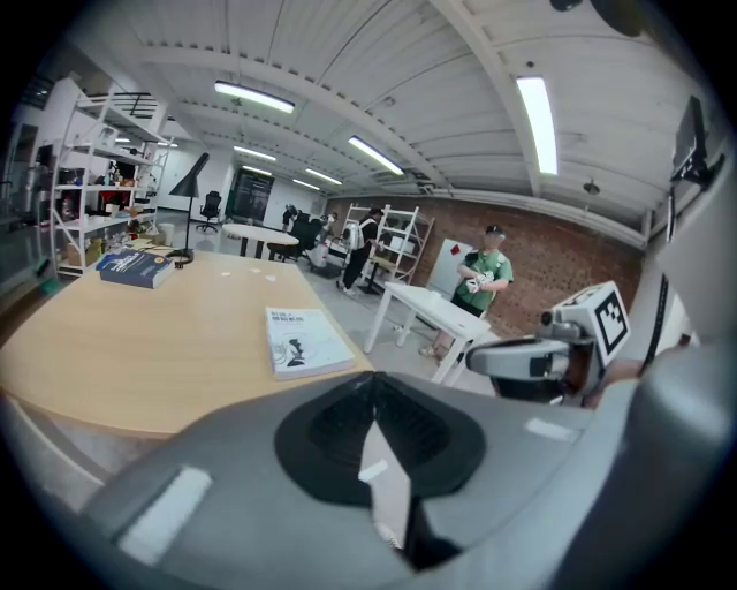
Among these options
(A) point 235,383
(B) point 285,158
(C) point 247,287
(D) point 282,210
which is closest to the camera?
(A) point 235,383

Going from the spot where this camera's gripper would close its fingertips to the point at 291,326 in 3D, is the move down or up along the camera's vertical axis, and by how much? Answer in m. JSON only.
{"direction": "down", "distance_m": 0.050}

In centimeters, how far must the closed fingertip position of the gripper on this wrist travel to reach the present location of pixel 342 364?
32.4

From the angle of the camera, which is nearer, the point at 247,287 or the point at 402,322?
the point at 247,287

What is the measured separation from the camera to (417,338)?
2.36 metres

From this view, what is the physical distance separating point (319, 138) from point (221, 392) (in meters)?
4.66

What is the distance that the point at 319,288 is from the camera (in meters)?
2.93

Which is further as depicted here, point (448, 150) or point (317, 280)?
point (317, 280)

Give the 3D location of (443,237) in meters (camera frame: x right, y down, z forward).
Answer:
(1.567, -1.097, 3.432)

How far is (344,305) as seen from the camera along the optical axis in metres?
2.62

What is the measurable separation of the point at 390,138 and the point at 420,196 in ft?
6.24

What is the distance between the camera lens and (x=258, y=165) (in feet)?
15.51

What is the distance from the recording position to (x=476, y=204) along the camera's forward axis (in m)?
2.90

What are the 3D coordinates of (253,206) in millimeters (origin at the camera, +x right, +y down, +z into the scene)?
(-4143, -2971, 5204)

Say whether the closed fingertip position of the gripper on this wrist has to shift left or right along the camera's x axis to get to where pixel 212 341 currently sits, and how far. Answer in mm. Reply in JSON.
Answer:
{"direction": "left", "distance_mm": 374}

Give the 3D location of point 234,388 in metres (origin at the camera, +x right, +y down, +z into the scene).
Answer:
(-0.249, 0.183, 0.246)

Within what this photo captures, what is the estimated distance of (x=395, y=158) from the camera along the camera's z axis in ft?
10.54

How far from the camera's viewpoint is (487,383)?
5.802 ft

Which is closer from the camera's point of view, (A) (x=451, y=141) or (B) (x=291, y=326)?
(B) (x=291, y=326)

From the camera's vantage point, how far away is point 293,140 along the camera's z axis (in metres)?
3.16

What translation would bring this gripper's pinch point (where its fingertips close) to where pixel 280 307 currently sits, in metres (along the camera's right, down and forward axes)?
(-0.323, 0.008, 0.462)

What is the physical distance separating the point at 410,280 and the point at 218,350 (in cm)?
395.1

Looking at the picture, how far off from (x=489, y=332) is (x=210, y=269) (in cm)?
348.4

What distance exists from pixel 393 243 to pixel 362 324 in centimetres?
214.8

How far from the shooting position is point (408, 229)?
11.021ft

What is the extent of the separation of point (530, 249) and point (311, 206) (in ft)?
22.35

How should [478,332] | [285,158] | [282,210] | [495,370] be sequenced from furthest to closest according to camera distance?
[282,210], [285,158], [478,332], [495,370]
